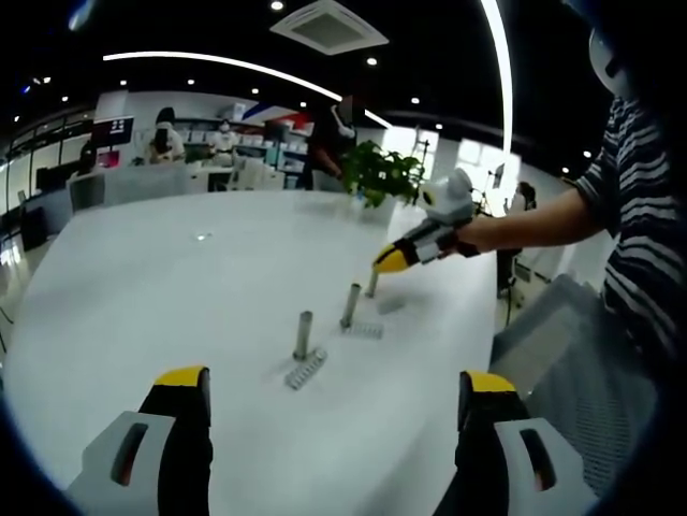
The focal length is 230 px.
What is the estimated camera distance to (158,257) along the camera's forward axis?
0.328 m

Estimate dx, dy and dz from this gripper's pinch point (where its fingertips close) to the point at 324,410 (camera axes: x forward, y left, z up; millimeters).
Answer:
(54, 17, -66)

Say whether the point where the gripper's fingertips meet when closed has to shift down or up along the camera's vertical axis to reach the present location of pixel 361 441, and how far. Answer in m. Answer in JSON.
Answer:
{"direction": "down", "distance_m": 0.083}

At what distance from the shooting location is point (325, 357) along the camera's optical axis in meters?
0.227

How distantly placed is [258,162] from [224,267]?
262.7 centimetres

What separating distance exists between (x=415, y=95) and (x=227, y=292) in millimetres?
4816

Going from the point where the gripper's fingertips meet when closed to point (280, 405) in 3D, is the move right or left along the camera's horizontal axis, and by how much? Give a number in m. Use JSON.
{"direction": "left", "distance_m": 0.055}

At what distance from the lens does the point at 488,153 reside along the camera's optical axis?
3.645 metres

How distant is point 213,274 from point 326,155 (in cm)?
128.4

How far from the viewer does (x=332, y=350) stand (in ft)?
0.787

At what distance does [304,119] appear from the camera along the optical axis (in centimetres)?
472.8

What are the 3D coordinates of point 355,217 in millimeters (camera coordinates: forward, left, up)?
(920, -63, 200)

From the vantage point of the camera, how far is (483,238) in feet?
0.973

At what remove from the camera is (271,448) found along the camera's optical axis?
4.89 inches

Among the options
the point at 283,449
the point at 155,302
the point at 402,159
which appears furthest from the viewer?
the point at 402,159

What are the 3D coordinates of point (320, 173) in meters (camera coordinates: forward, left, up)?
(1.489, 0.140, 0.644)

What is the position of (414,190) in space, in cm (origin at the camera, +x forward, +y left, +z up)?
(86.4, -30.5, 31.0)

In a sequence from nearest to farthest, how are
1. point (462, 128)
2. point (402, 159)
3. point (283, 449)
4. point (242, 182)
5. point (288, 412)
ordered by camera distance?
point (283, 449), point (288, 412), point (402, 159), point (242, 182), point (462, 128)

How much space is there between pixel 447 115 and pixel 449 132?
705 millimetres

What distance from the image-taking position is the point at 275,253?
448 mm

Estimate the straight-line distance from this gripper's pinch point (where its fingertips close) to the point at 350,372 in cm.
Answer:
11.2

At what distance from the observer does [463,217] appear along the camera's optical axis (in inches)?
11.51

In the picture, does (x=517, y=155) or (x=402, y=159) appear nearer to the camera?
(x=402, y=159)

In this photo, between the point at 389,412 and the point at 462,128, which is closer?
the point at 389,412

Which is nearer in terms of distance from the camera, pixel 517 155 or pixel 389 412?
pixel 389 412

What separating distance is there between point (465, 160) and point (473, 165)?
21.8 cm
